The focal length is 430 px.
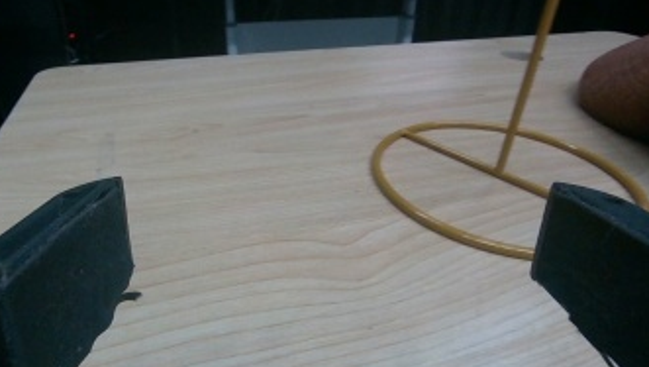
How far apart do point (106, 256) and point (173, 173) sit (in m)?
0.20

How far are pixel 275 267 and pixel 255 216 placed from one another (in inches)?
1.66

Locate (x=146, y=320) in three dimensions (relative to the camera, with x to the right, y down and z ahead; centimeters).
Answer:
(-7.2, 5.6, 16.7)

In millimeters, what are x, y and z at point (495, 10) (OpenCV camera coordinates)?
(897, -913, 2314)

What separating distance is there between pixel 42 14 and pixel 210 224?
1.40 m

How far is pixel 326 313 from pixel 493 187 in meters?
0.15

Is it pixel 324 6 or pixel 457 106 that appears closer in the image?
pixel 457 106

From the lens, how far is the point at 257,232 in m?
0.22

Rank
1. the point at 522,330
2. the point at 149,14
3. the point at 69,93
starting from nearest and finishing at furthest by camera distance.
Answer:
1. the point at 522,330
2. the point at 69,93
3. the point at 149,14

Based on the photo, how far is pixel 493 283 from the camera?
0.20 metres

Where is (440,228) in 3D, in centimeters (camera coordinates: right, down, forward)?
(6.0, 2.3, 22.6)

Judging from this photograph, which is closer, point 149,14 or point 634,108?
point 634,108

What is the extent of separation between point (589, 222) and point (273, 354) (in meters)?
0.12

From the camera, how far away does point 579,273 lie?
0.275 ft

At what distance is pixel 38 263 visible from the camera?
5.9cm

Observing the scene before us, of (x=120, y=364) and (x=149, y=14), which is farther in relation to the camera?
(x=149, y=14)

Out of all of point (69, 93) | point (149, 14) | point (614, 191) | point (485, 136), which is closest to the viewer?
point (614, 191)

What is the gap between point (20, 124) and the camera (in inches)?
12.64

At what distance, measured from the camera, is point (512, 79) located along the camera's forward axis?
460 mm

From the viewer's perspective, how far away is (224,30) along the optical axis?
1.61 meters

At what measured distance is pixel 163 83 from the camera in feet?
1.36

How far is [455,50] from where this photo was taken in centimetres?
55.7

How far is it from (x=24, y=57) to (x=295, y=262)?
1.45m
